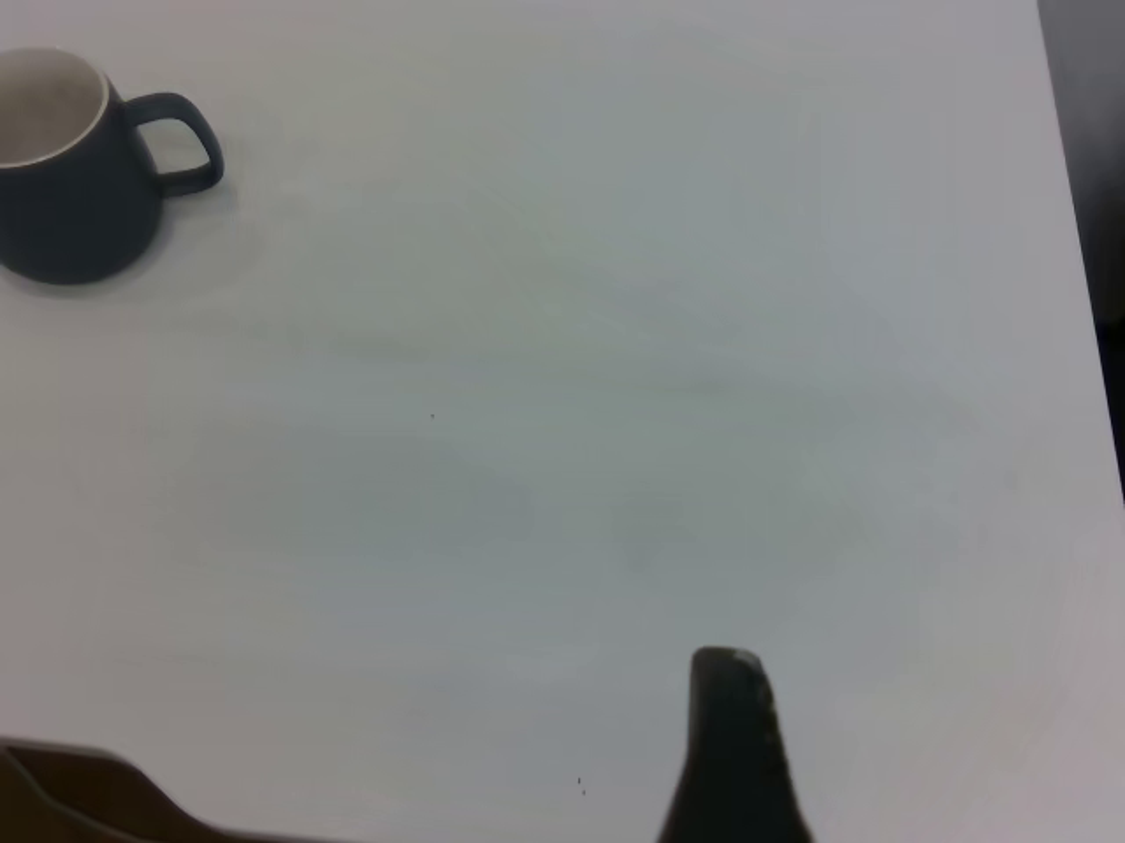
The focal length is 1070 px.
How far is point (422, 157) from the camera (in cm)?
60.4
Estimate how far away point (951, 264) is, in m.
0.585
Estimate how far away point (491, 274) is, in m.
0.569
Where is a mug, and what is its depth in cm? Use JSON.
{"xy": [83, 192], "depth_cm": 50.2}
